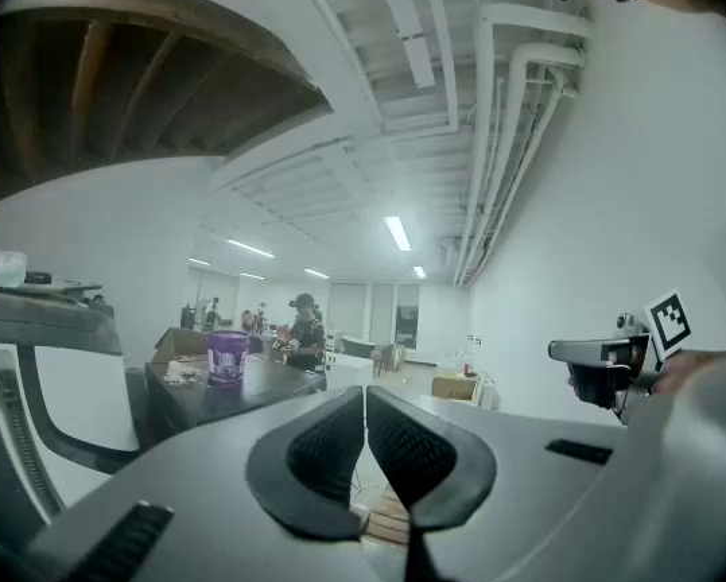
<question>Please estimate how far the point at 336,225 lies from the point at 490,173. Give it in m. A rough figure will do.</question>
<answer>About 2.4 m</answer>
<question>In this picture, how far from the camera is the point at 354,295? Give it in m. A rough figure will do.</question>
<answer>About 5.2 m</answer>
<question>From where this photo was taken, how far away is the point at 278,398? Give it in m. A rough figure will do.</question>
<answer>About 0.6 m</answer>
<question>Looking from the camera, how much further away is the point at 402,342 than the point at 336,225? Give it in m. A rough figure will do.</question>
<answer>About 1.5 m</answer>
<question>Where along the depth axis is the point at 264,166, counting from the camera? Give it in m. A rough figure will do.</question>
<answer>About 1.6 m</answer>
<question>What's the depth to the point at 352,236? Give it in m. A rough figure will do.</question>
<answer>About 3.7 m</answer>
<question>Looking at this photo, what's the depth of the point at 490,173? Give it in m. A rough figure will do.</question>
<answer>About 1.3 m</answer>
